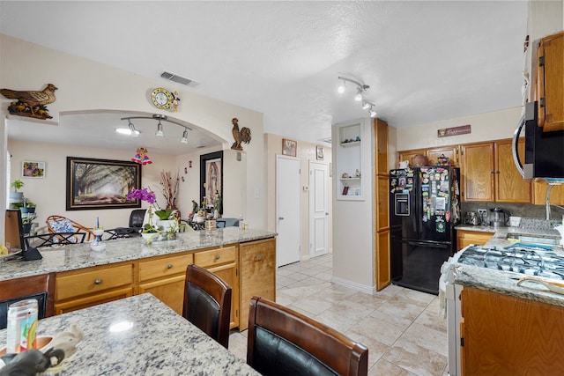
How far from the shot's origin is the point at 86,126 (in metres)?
3.98

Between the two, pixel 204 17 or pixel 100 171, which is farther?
pixel 100 171

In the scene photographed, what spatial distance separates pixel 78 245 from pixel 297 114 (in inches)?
108

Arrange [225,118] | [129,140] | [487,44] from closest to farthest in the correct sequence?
[487,44]
[225,118]
[129,140]

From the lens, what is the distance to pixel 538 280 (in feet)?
3.76

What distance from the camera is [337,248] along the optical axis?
149 inches

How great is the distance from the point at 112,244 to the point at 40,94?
121cm

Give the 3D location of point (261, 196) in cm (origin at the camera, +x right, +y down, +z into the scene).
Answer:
(-27, 11, 328)

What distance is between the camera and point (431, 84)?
248 cm

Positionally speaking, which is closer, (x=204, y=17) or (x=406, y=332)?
(x=204, y=17)

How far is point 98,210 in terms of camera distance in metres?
5.79

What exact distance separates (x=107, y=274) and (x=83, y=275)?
0.13 metres

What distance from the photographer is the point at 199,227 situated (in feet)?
13.9

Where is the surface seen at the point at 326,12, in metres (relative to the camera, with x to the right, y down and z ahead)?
(0.26, -1.04, 1.50)

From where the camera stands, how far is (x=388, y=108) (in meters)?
3.16

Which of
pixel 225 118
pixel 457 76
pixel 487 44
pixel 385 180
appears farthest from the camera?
pixel 385 180

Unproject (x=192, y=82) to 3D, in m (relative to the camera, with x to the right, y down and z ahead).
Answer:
(-0.84, -1.00, 2.38)

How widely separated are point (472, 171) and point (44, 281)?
14.8ft

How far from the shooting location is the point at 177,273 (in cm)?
199

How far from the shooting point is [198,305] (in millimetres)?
1145

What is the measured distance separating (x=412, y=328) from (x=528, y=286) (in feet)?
5.38

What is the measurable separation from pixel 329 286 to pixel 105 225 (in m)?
5.36
